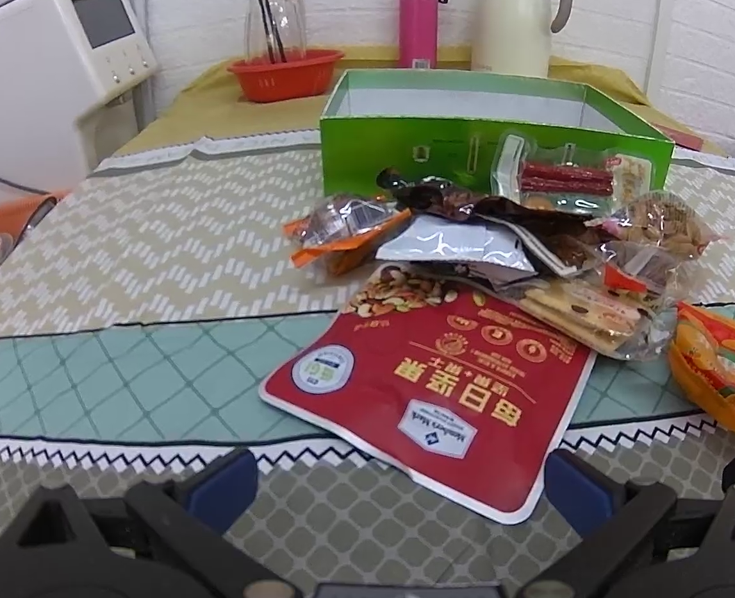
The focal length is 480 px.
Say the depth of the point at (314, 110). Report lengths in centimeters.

61.1

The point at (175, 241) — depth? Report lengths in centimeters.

33.6

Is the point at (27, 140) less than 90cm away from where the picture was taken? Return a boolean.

true

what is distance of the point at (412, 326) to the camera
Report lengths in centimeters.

22.6

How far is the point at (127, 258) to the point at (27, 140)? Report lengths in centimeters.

52.8

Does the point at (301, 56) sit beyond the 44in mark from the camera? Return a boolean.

false

